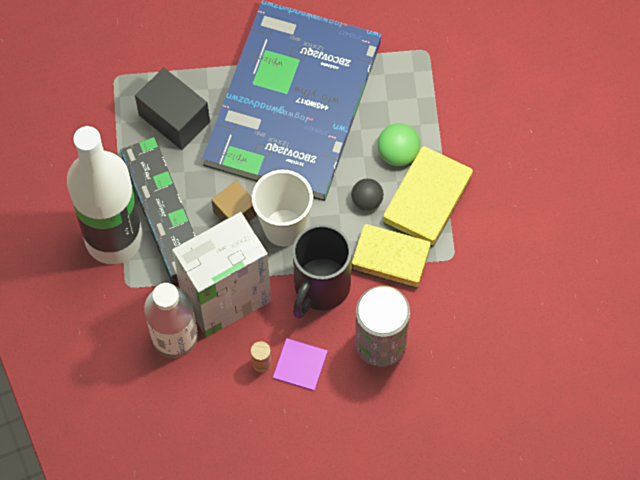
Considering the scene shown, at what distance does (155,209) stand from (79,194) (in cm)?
18.3

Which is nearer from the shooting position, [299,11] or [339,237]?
[339,237]

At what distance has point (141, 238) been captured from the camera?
257.1 cm

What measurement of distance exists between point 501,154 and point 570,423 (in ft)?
1.249

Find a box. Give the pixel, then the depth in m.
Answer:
[158,200], 2.560 m

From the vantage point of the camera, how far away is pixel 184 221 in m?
2.548

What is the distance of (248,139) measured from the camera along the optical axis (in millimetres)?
2610

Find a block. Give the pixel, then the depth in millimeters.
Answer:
(233,203), 2554 millimeters

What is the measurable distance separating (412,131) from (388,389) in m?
0.344

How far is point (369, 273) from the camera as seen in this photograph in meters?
2.551

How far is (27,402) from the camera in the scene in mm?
2497

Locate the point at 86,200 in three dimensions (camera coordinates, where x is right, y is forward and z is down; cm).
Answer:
(-28.3, 239.1, -4.8)

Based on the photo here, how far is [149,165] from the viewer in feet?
8.463

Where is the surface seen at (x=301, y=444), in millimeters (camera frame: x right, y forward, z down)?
(-23, 2473, 256)

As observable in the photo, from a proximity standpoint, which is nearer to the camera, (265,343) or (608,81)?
(265,343)

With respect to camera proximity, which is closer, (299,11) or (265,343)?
(265,343)

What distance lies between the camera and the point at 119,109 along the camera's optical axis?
2.654 m

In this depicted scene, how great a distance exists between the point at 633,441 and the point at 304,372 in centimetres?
42.2

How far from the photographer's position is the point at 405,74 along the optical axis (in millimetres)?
2671
